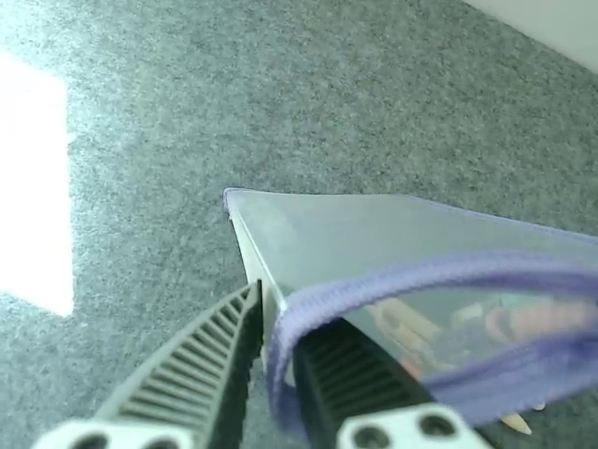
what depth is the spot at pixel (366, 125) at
34.5 cm.
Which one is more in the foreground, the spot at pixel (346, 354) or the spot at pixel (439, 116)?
The spot at pixel (346, 354).
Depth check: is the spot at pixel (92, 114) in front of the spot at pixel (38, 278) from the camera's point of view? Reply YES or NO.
NO.
